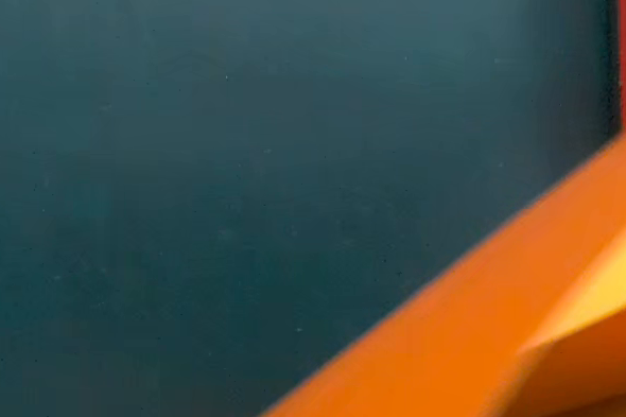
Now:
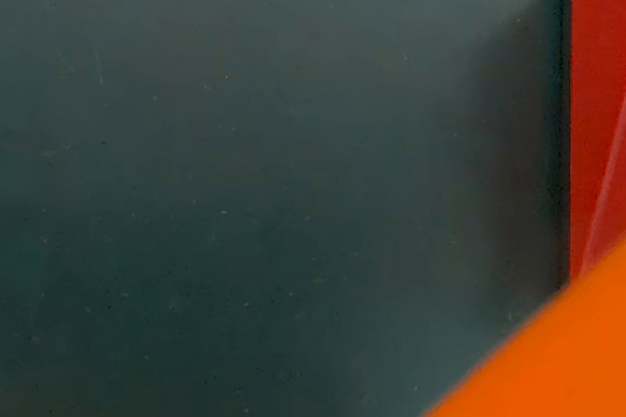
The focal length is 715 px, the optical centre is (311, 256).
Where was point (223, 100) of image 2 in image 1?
[264, 45]
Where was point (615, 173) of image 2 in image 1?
out of view
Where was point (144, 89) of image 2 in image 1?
[190, 42]
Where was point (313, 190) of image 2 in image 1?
[355, 123]
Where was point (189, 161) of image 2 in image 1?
[235, 104]
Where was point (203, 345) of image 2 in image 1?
[256, 270]
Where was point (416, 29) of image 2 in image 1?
out of view
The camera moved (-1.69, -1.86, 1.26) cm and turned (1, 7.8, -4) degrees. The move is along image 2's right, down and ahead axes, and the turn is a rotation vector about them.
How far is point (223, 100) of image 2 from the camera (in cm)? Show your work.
Match in image 1: (264, 45)
Lens distortion: small, but non-square pixels can throw off triangulation
Depth by eye ≈ 23.4 cm
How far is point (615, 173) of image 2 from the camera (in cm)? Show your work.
Match in image 1: out of view, so can't triangulate
Depth by eye ≈ 27.1 cm
